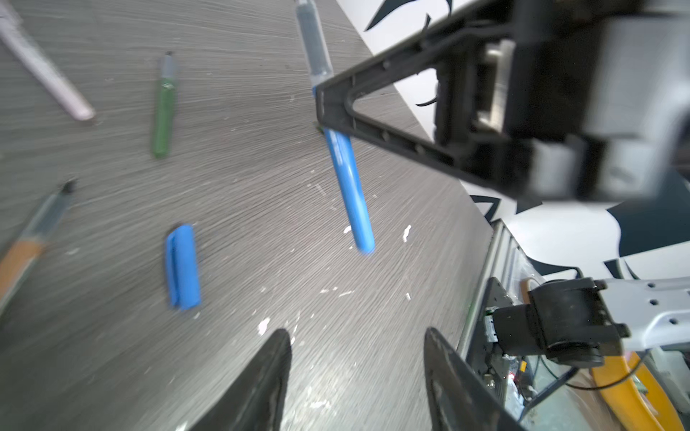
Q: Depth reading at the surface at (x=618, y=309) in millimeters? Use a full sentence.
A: In this image, the depth of the surface at (x=618, y=309) is roughly 264 mm.
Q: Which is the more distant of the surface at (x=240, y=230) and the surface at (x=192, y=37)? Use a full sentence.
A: Between the surface at (x=240, y=230) and the surface at (x=192, y=37), the object deeper in the scene is the surface at (x=192, y=37).
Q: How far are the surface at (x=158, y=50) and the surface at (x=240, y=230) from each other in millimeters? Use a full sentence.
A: The estimated distance from the surface at (x=240, y=230) to the surface at (x=158, y=50) is 198 mm.
